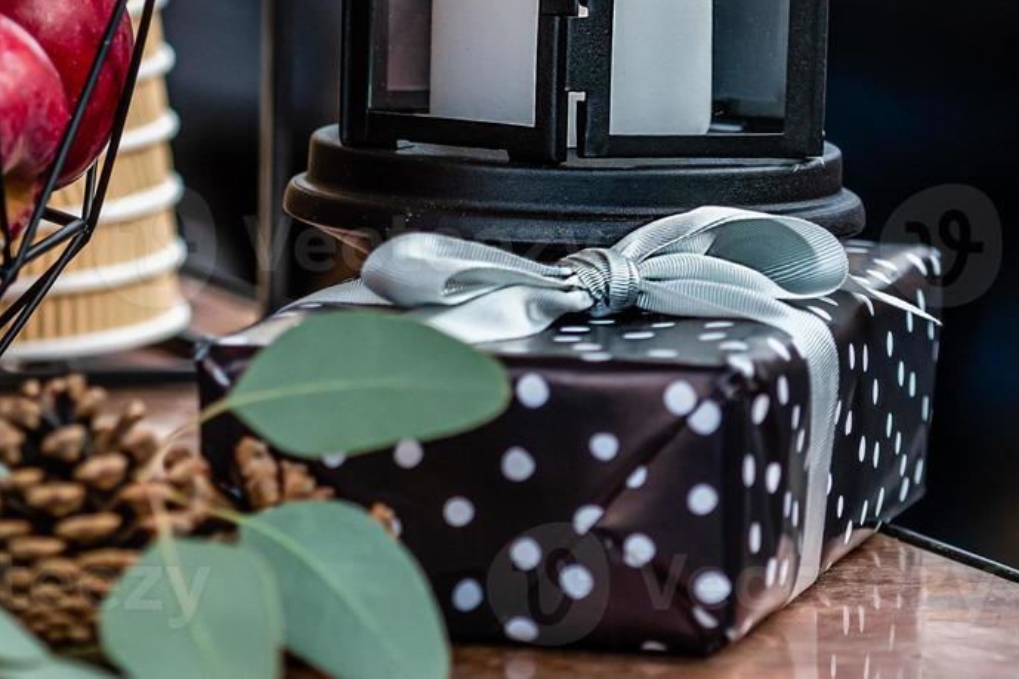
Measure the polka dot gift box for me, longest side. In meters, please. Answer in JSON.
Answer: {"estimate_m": 0.150}
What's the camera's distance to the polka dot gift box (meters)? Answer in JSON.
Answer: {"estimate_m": 0.726}
